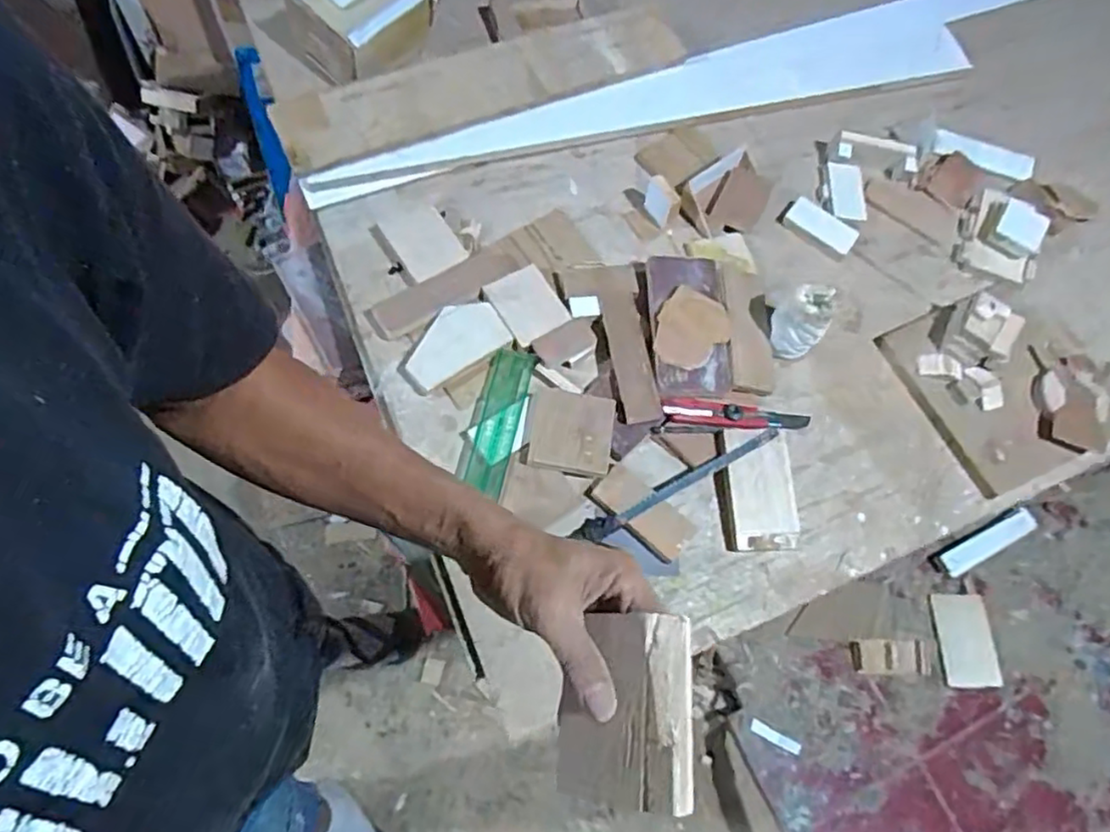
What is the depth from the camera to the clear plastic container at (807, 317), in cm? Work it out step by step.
Opposite edges: (801, 284), (801, 359)
Actual size across the line of sight ~ 9.4 cm
Size in the image = 359 - 284 = 75 px
Focal length ~ 660 px
Depth = focal length * actual size / size in the image = 660 * 9.4 / 75 = 82.7 cm
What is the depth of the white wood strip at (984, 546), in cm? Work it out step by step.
Opposite edges: (939, 570), (1031, 513)
Actual size across the line of sight ~ 23.3 cm
Size in the image = sqrt((1031 - 939)**2 + (570 - 513)**2) = 108 px
Depth = focal length * actual size / size in the image = 660 * 23.3 / 108 = 142.4 cm
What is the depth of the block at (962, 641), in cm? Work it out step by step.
Opposite edges: (956, 594), (975, 689)
Actual size across the line of sight ~ 19.7 cm
Size in the image = sqrt((975 - 956)**2 + (689 - 594)**2) = 97 px
Depth = focal length * actual size / size in the image = 660 * 19.7 / 97 = 134.0 cm
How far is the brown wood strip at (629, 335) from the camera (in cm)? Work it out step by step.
Opposite edges: (612, 266), (643, 423)
Actual size across the line of sight ~ 20.3 cm
Size in the image = sqrt((643 - 612)**2 + (423 - 266)**2) = 160 px
Depth = focal length * actual size / size in the image = 660 * 20.3 / 160 = 83.7 cm
